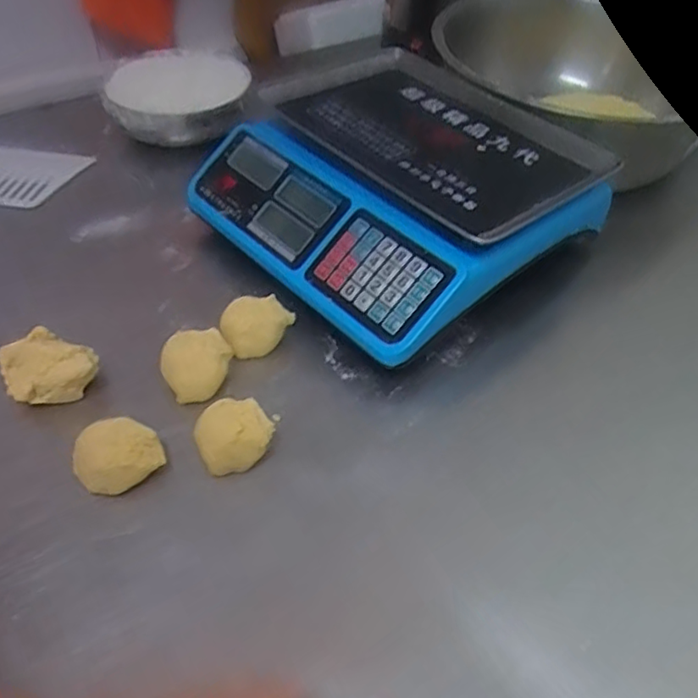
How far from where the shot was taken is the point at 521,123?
26.96 inches

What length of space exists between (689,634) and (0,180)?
2.684 ft

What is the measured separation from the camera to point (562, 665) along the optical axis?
0.40 m

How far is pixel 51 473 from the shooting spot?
0.48 meters

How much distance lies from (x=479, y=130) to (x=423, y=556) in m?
0.46

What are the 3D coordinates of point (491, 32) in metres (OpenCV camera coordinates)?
(0.210, -0.466, 0.915)

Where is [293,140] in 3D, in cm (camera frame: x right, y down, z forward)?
(-5.9, -22.2, 66.1)

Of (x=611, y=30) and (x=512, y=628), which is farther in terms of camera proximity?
(x=611, y=30)

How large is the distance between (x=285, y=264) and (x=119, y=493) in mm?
253

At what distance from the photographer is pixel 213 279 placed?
661mm

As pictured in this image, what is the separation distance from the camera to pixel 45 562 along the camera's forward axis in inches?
17.26

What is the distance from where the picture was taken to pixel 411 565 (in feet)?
1.48

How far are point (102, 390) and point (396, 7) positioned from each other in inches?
34.61

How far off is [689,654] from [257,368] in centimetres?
39.1

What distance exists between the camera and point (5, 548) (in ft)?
1.48

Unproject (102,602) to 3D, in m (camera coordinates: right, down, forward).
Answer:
(-0.164, 0.169, 0.413)

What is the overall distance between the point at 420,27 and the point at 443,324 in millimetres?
691

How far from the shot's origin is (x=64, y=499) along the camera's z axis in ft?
1.55

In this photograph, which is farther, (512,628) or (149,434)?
(149,434)

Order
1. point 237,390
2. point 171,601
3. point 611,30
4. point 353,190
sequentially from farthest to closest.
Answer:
point 611,30 > point 353,190 > point 237,390 > point 171,601

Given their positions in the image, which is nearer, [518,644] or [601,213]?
[518,644]

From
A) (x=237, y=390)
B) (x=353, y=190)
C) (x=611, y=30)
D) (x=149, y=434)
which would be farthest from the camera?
(x=611, y=30)

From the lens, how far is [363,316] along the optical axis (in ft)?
1.81
